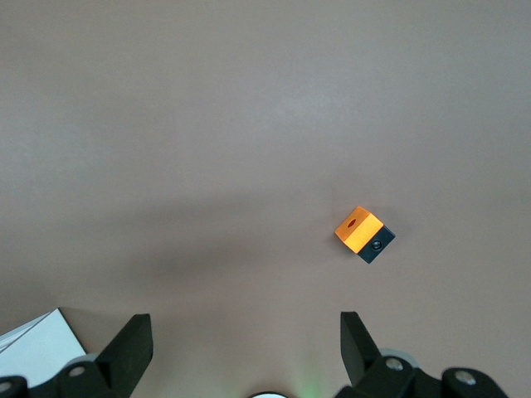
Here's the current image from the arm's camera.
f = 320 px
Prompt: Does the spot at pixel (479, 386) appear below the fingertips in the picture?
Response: Yes.

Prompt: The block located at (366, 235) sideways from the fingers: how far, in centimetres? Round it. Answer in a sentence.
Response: The sideways correction needed to align the end effector with the block located at (366, 235) is 19cm right.

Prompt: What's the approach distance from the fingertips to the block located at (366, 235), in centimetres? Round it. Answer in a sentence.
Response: The forward distance from the fingertips along the gripper's pointing direction to the block located at (366, 235) is 40cm.

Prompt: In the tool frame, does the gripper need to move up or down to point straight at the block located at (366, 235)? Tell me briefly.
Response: It's down.

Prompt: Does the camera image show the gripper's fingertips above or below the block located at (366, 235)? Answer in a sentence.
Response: In the camera image, the gripper's fingertips are below the block located at (366, 235).

